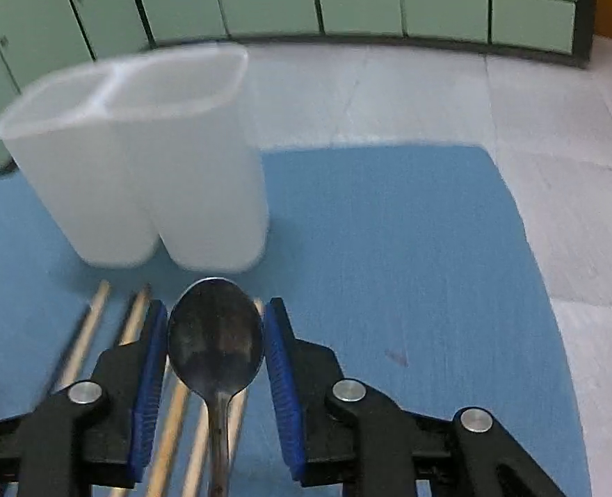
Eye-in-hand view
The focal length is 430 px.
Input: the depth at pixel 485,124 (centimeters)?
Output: It's 120.8 centimeters away.
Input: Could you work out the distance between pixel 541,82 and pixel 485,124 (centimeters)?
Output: 43.8 centimeters
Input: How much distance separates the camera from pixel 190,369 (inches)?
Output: I'd estimate 4.2 inches.
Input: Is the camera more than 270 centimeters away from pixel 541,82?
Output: no
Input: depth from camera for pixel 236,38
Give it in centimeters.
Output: I'd say 182.4 centimeters.
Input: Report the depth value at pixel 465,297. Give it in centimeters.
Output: Looks like 24.3 centimeters.
